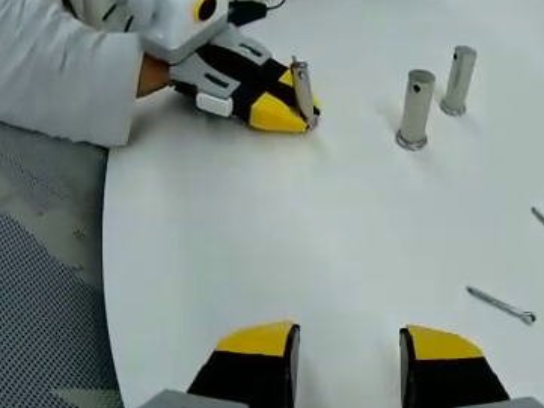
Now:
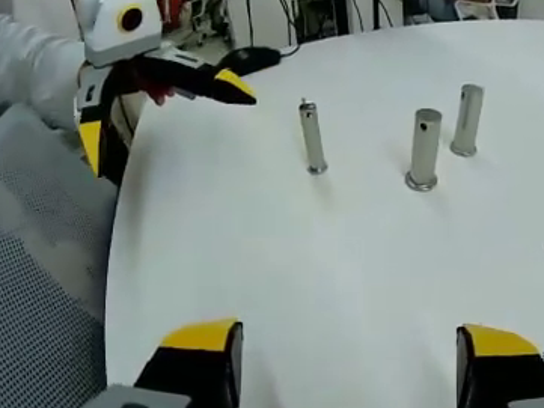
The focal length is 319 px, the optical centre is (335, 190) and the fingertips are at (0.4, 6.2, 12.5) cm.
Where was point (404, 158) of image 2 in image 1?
[395, 115]
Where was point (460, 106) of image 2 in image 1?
[452, 66]
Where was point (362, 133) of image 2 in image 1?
[352, 90]
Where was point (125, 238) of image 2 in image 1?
[117, 202]
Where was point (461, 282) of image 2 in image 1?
[450, 243]
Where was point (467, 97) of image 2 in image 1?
[460, 58]
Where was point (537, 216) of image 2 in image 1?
[524, 179]
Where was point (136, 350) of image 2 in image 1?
[136, 317]
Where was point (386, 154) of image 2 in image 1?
[377, 110]
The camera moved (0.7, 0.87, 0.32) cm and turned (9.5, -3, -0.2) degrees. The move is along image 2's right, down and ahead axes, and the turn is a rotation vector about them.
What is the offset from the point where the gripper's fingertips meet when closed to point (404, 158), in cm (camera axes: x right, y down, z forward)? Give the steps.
Match in image 1: (395, 115)
Lens distortion: too large to triangulate
Depth ≈ 28.1 cm
Right of the camera = (x - centre x) · depth / focal length = (404 - 335) · 28.1 / 319 = 6.1 cm
Down from the camera = (y - centre y) · depth / focal length = (158 - 190) · 28.1 / 319 = -2.8 cm
From the fingertips = (right, down, depth) - fingertips = (6.1, -2.8, 28.1) - (0.4, 6.2, 12.5) = (5.7, -9.0, 15.6) cm
Would closing now pinch that exact spot? no
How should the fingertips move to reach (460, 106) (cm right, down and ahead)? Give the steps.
Match in image 1: (452, 66)
Lens distortion: too large to triangulate
Depth ≈ 25.3 cm
Right of the camera ≈ 10.8 cm
Down from the camera ≈ -7.3 cm
From the fingertips = (right, down, depth) - fingertips = (10.8, -7.3, 25.3) - (0.4, 6.2, 12.5) = (10.4, -13.5, 12.8) cm
Would closing now pinch that exact spot? no
